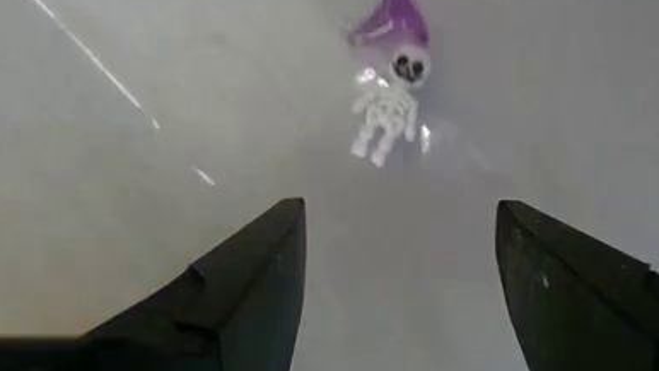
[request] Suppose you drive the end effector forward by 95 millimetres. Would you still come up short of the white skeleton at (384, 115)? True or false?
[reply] false
